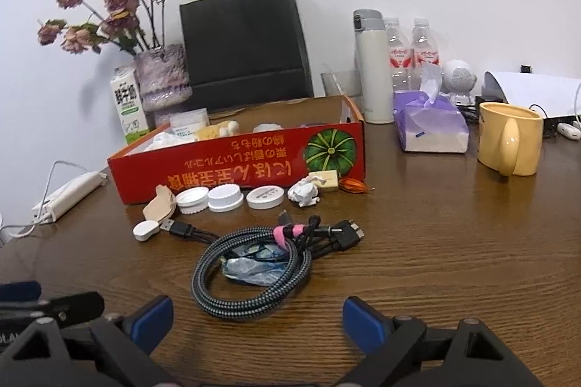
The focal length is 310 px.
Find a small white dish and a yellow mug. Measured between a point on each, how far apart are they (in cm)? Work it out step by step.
Small white dish: pixel (144, 229), depth ≈ 31.2 cm
Yellow mug: pixel (509, 138), depth ≈ 25.0 cm
Gap in the image plane ≈ 40.8 cm
Depth gap = 31.2 - 25.0 = 6.2 cm
Straight-line distance = sqrt(gap in the image plane^2 + depth gap^2) = sqrt(40.8^2 + 6.2^2) = 41.3 cm
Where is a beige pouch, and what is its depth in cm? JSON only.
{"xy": [159, 206], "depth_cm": 36.0}
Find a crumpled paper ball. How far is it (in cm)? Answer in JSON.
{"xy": [303, 192], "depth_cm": 29.8}
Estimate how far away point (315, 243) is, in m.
0.235
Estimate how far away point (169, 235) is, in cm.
31.6
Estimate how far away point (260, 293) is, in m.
0.215
